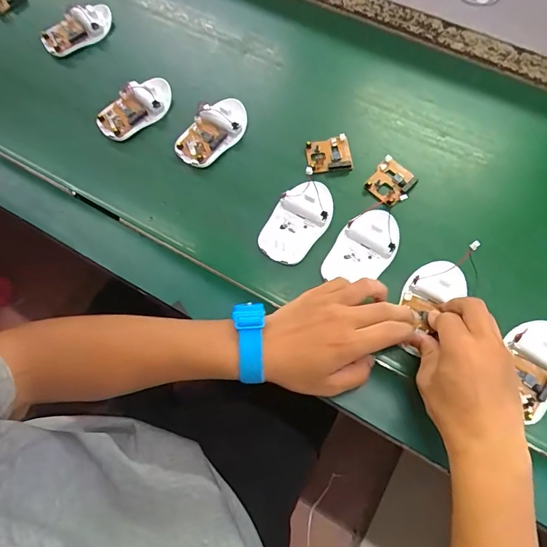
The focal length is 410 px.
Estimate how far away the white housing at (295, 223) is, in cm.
43.5
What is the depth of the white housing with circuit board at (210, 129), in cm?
48.1
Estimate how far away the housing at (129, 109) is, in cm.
49.6
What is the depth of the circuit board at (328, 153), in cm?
47.3
